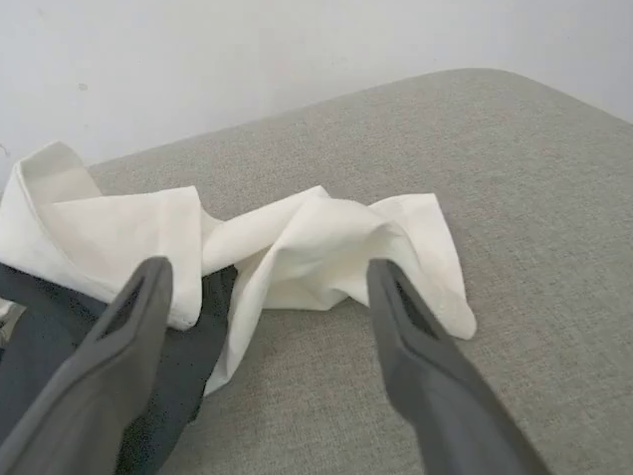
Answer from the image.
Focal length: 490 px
> Say how much deeper pixel (365, 118) sits than pixel (445, 415).
[A] 14 inches
[B] 8 inches
A
> Please report the distance between the lens and pixel (356, 6).
[A] 11 inches
[B] 6 inches
[C] 23 inches
[D] 45 inches
C
> What is the depth value of pixel (593, 465)?
[A] 71 inches
[B] 15 inches
[C] 7 inches
[D] 33 inches
C
> Which is the more distant of pixel (72, 35) and pixel (432, 270)?
[A] pixel (432, 270)
[B] pixel (72, 35)
B
> Given 5 inches, is pixel (462, 237) nearer the camera than that?
[A] Yes
[B] No
B
> How far do you reckon pixel (593, 465) is from pixel (365, 118)?
[A] 4 inches
[B] 7 inches
[C] 12 inches
[D] 2 inches
C
> how far away is pixel (445, 415) from pixel (462, 237)
[A] 3 inches
[B] 5 inches
[C] 8 inches
[D] 13 inches
C
